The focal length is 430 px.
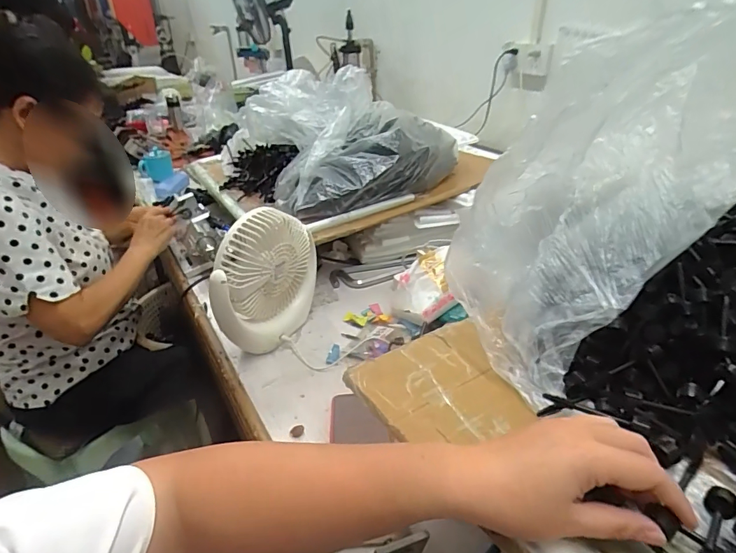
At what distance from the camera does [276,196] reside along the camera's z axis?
36.01 inches

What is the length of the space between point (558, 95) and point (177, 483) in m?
0.431

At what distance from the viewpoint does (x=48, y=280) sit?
0.676 meters

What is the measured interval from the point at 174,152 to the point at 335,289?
1489mm

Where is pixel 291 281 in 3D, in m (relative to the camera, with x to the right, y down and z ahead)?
(-0.125, 0.009, 0.710)

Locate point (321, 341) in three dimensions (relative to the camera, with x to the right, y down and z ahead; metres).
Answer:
(-0.077, 0.108, 0.715)

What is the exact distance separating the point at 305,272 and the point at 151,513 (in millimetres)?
487

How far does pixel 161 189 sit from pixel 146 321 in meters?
0.492

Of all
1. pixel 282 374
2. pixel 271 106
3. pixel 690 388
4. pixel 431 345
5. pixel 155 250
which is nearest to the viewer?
pixel 690 388

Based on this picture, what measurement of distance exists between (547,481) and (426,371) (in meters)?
0.185

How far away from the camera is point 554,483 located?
27.4cm

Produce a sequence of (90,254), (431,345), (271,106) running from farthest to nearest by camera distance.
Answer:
(271,106)
(90,254)
(431,345)

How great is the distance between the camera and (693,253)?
1.503 ft

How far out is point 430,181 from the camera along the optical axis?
91.8 centimetres

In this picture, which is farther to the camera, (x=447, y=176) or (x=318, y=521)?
(x=447, y=176)

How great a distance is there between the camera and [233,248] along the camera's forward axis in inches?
23.78

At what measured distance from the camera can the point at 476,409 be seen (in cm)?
40.4

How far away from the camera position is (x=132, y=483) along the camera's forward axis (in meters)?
0.291

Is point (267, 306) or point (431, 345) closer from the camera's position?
point (431, 345)

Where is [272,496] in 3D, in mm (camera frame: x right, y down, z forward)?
(-67, 154, 303)

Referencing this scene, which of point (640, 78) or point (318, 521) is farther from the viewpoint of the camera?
point (640, 78)

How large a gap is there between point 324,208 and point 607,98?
0.516 metres

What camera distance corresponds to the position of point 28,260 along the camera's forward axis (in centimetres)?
66.0
